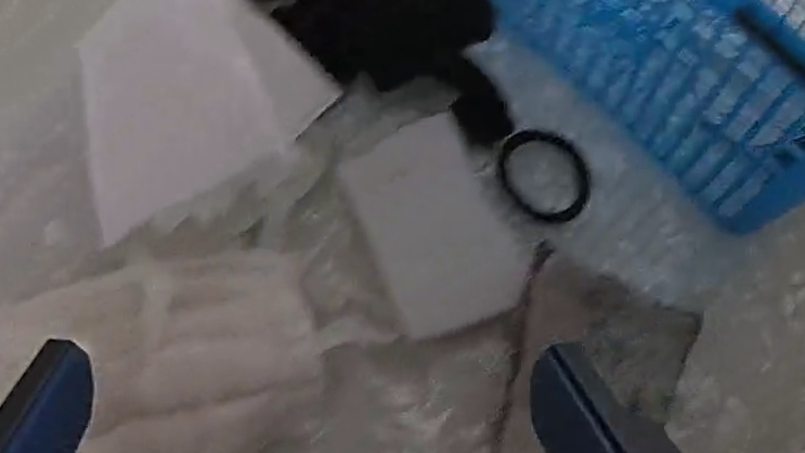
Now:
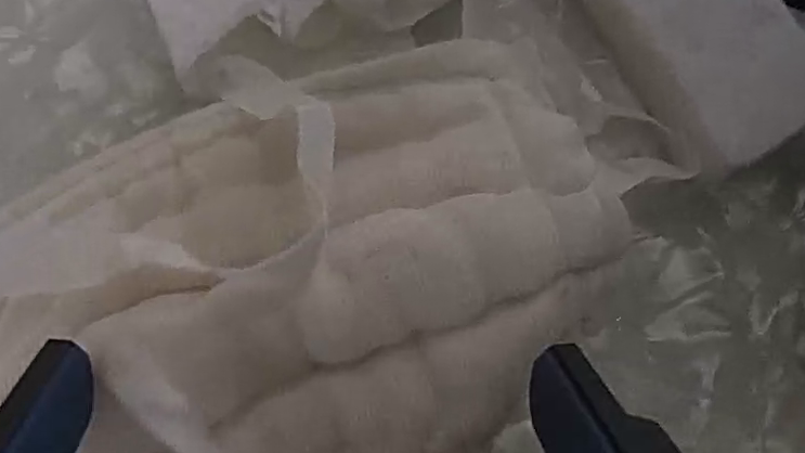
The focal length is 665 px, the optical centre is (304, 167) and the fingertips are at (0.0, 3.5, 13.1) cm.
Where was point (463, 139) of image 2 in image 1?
[235, 307]
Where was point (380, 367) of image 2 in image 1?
[175, 417]
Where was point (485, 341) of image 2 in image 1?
[228, 414]
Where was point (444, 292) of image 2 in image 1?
[203, 386]
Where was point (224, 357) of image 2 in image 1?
[105, 401]
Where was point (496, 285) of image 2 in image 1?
[233, 386]
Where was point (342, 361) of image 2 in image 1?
[156, 411]
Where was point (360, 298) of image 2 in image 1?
[163, 383]
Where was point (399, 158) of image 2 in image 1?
[202, 313]
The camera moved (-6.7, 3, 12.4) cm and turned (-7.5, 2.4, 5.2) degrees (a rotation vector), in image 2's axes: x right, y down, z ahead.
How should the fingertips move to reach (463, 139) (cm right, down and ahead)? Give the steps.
In image 1: (235, 307)
Lens distortion: small
Corrected for the turn = (235, 307) rotated by (7.5, -2.4, -5.2) degrees = (217, 225)
Parallax in x = 217 - 463 = -246 px
Pixels from centre = 217 - 304 = -87 px
Depth = (focal length * move right - pixels from centre * move ahead) / parallax = (665 * (-6.7) - (-87) * 12.4) / (-246) = (-4455.5 - (-1078.8)) / (-246) = -3376.7 / (-246) = 13.7 cm
Right of the camera = (x - centre x) * depth / focal length = (463 - 304) * 13.7 / 665 = 3.3 cm
Down from the camera = (y - centre y) * depth / focal length = (139 - 167) * 13.7 / 665 = -0.6 cm
From the fingertips = (right, down, depth) - fingertips = (3.3, -0.6, 13.7) - (0.0, 3.5, 13.1) = (3.3, -4.1, 0.6) cm
Between the fingers? no
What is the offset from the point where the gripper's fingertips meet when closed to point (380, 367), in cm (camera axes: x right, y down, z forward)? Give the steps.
In image 1: (175, 417)
Lens distortion: too large to triangulate
Estimated depth ≈ 11.8 cm
Right of the camera ≈ 1.4 cm
Down from the camera ≈ 3.7 cm
From the fingertips = (right, down, depth) - fingertips = (1.4, 3.7, 11.8) - (0.0, 3.5, 13.1) = (1.4, 0.2, -1.3) cm
Between the fingers? yes
